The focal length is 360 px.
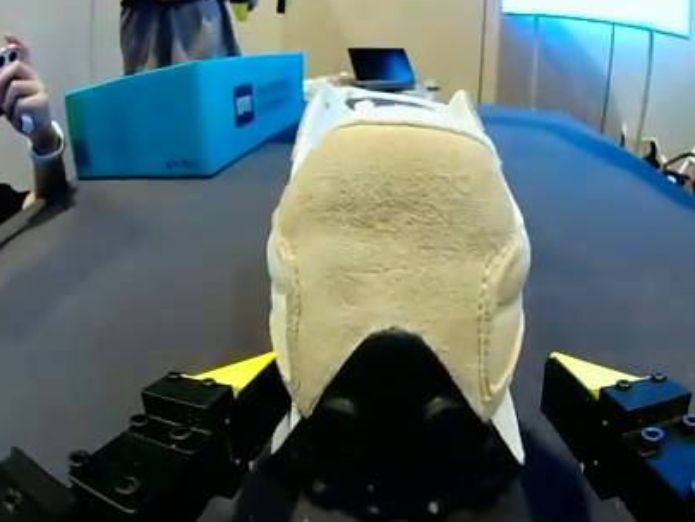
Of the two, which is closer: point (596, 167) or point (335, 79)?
point (596, 167)

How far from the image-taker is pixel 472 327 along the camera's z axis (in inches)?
2.83

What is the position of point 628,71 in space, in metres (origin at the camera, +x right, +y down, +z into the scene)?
(1.606, -1.097, 1.426)

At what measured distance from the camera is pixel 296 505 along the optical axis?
0.361 ft

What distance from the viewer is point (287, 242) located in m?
0.081

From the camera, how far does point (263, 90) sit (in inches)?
20.02

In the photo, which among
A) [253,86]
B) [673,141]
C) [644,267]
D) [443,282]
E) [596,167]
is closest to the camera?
[443,282]

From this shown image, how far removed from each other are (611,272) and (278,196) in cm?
30.1

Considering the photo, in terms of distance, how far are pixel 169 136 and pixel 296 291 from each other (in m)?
0.414

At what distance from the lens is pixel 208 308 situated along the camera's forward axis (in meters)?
0.210

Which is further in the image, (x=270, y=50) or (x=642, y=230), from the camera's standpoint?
(x=270, y=50)

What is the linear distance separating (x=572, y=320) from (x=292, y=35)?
2.766 metres

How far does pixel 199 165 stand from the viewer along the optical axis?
1.343 feet

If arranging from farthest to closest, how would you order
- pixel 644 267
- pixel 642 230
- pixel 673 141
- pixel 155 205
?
pixel 673 141, pixel 155 205, pixel 642 230, pixel 644 267

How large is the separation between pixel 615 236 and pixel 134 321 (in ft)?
1.215

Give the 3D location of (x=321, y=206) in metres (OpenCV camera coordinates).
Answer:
(-0.006, -0.011, 0.077)

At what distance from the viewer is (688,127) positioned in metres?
1.380

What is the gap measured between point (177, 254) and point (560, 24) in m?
2.230

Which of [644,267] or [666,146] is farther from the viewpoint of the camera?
[666,146]

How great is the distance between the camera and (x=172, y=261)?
25.6 cm

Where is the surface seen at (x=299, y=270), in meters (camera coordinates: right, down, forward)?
(-0.011, 0.002, 0.079)

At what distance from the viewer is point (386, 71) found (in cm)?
176.6

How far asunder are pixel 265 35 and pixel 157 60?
1.954m
